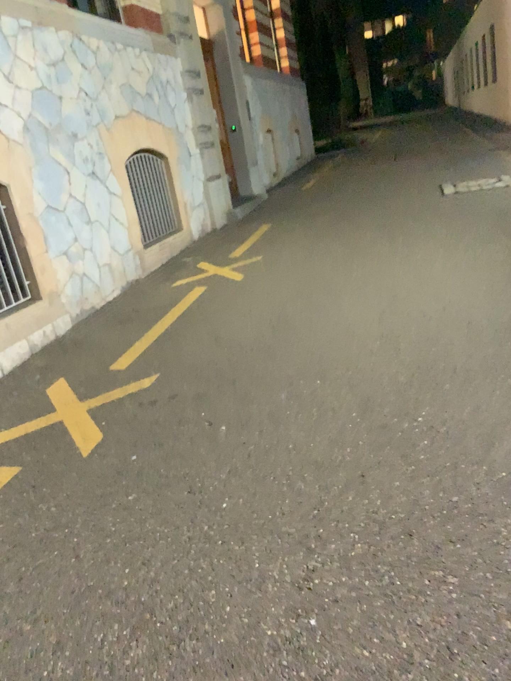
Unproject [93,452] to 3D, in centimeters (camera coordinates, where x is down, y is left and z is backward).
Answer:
(64, 86, -304)

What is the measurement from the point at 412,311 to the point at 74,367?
255 centimetres

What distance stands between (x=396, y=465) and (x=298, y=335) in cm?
174

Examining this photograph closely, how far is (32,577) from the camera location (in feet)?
7.21

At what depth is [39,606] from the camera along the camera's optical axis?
205 centimetres

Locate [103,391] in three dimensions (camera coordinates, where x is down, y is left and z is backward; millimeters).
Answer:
(380, 986, -3732)

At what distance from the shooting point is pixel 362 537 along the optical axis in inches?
82.5

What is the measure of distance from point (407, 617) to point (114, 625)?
959 millimetres

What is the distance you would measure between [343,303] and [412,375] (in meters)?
1.45

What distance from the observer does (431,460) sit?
247 centimetres

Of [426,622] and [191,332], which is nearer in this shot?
[426,622]

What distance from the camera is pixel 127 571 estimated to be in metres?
2.13

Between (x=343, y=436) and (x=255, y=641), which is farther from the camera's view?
(x=343, y=436)

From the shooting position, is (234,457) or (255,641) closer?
(255,641)

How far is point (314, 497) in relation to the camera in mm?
2363

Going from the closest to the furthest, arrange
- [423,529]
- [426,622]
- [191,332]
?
[426,622]
[423,529]
[191,332]

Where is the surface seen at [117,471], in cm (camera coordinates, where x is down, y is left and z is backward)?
(68, 68, -282)

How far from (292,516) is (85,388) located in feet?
6.81

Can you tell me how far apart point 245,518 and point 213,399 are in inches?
45.1

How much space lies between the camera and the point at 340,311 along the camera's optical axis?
14.5 ft

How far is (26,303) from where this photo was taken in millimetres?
4801

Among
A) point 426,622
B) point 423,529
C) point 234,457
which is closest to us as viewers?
point 426,622

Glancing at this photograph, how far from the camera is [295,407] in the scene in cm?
311
